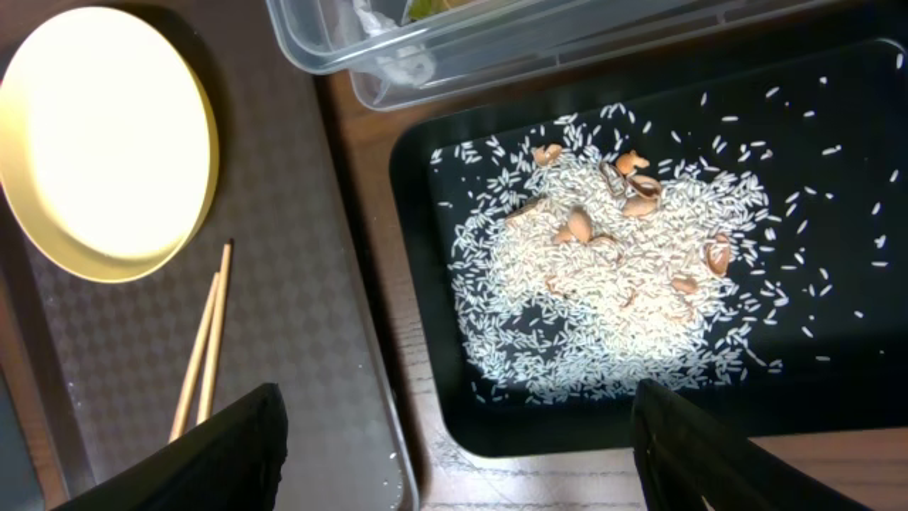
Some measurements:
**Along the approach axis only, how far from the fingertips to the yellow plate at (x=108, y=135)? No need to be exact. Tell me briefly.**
Roughly 26 centimeters ahead of the tips.

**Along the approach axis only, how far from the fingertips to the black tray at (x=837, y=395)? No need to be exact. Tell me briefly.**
Roughly 11 centimeters ahead of the tips.

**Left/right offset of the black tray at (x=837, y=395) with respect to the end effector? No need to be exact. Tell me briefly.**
Probably 20 centimeters right.

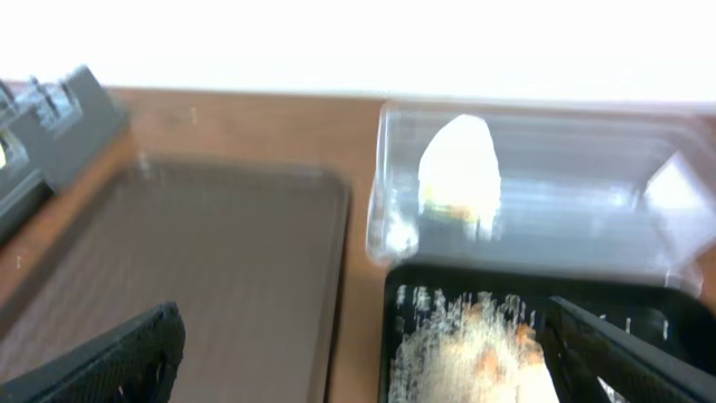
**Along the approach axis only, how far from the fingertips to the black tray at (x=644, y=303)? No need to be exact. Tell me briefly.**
Roughly 19 centimeters ahead of the tips.

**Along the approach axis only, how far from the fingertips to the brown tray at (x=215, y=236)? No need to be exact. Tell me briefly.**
Roughly 26 centimeters ahead of the tips.

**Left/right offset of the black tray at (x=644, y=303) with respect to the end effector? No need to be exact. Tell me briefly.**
Probably 27 centimeters right.

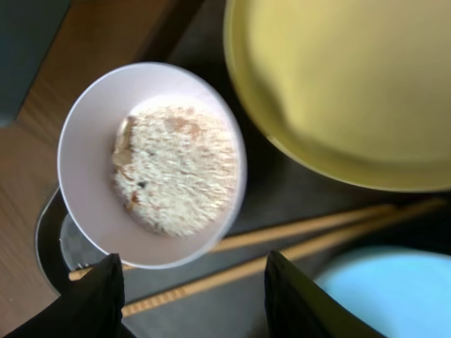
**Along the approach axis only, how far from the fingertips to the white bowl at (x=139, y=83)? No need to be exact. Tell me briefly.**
Roughly 12 centimeters ahead of the tips.

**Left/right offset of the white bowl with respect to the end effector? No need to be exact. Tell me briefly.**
Probably 3 centimeters left.

